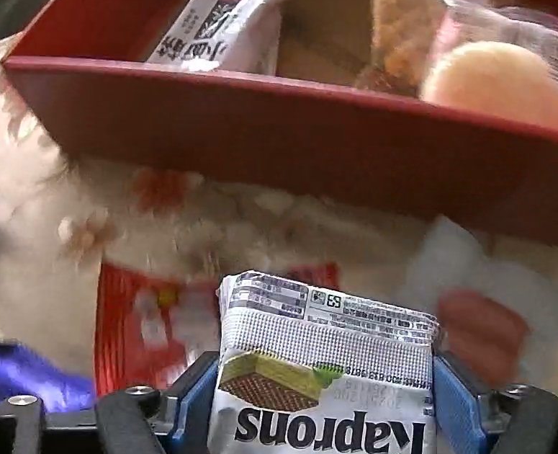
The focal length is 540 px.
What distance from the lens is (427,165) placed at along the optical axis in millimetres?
188

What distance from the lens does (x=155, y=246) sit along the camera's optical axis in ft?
0.78

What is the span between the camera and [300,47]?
28.6cm

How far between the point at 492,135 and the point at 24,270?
0.22 metres

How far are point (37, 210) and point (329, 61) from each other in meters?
0.17

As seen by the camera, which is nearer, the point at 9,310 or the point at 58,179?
the point at 9,310

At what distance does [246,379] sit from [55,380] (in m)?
0.10

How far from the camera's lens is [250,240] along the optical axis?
0.762 feet

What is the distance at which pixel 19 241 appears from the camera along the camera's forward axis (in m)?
0.26

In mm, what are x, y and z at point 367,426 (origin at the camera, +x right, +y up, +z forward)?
(19, -44, 113)

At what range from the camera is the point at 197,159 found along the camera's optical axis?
9.45 inches

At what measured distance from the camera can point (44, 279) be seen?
0.790ft

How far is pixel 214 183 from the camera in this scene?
0.25 metres

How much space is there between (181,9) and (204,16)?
0.234ft

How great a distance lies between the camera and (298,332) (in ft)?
0.40

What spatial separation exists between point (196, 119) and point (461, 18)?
0.369 feet

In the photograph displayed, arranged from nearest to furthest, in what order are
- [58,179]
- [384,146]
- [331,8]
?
[384,146]
[58,179]
[331,8]

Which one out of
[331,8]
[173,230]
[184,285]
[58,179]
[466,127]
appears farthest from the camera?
[331,8]

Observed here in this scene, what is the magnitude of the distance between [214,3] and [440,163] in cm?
16.2

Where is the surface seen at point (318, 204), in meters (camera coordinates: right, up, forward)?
(0.017, 0.010, 0.234)

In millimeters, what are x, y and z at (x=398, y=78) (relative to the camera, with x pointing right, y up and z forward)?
(52, 67, 230)

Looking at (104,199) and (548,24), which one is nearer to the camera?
(548,24)

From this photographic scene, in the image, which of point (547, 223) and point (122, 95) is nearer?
point (547, 223)
